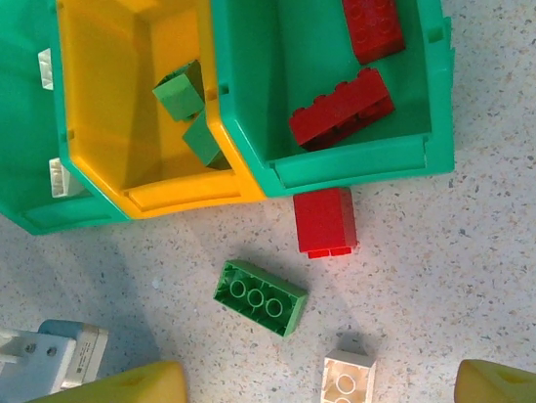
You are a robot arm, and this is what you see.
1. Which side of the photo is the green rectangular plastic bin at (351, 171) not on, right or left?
left
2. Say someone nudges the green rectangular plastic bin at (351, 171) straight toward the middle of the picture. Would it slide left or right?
left
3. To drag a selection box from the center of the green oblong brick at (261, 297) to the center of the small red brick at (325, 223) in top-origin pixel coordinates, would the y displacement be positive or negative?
negative
